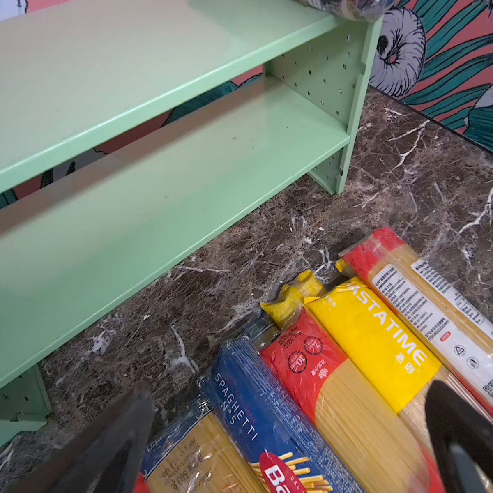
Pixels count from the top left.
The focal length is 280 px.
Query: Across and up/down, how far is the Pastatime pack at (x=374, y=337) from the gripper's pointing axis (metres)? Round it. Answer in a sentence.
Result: The alignment correction needed for the Pastatime pack at (x=374, y=337) in the gripper frame is 0.11 metres right and 0.16 metres down.
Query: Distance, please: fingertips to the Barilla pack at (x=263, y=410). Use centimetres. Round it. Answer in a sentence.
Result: Measured from the fingertips, the Barilla pack at (x=263, y=410) is 20 centimetres away.
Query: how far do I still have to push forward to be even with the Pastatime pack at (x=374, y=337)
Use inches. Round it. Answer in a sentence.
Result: The approach-axis offset between the TCP and the Pastatime pack at (x=374, y=337) is 7 inches.
